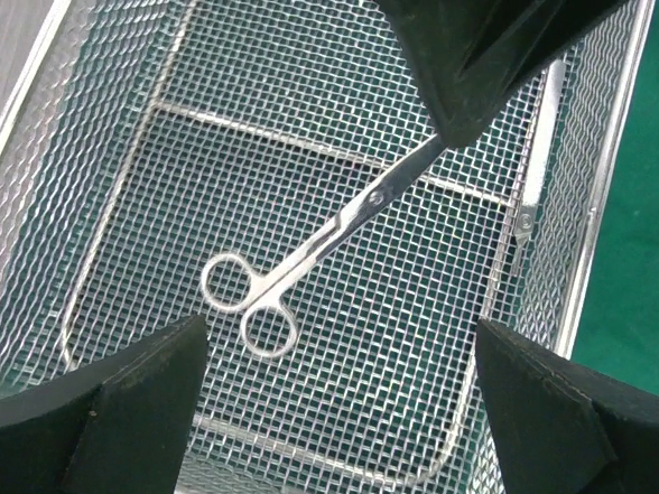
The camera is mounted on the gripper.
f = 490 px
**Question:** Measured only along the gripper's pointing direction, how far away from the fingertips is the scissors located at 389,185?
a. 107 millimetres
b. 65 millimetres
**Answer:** b.

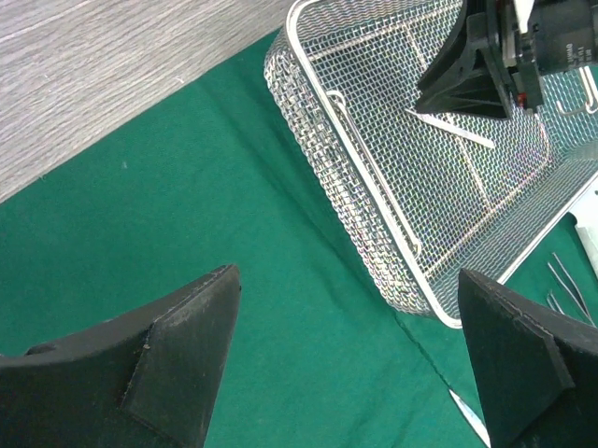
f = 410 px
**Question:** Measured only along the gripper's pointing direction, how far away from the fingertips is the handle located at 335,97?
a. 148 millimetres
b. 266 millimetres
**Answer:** a.

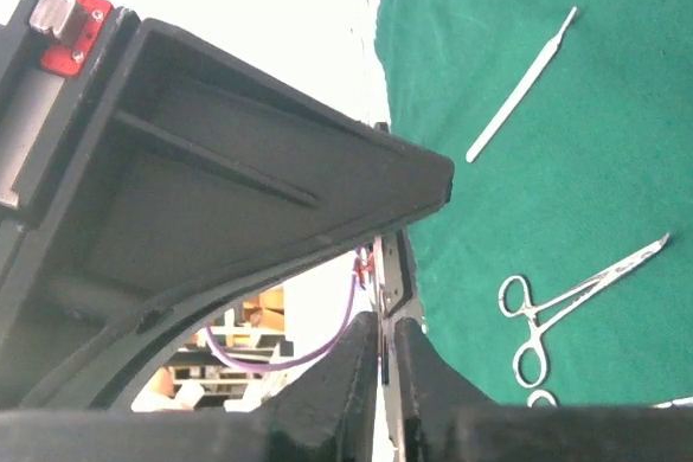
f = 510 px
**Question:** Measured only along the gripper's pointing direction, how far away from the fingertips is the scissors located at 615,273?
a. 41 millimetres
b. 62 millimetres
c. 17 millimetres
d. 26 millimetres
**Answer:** b.

